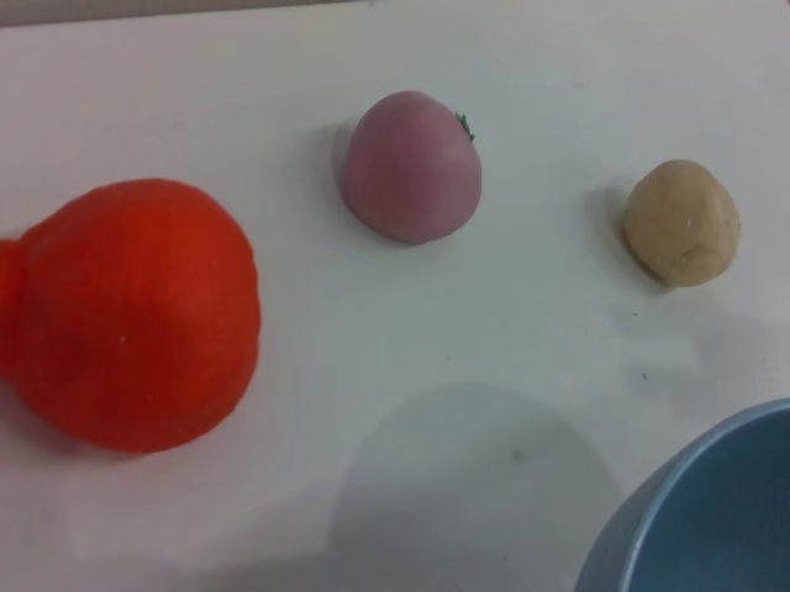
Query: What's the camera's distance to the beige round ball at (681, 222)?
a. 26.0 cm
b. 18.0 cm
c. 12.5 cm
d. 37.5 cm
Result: d
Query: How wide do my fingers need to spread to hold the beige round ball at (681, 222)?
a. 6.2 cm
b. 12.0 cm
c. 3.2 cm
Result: a
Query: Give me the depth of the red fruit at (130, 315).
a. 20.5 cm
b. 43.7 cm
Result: a
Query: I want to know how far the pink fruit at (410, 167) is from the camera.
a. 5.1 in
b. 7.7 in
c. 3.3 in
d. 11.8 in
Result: d
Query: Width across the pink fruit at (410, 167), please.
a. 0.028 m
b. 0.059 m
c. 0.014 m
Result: b
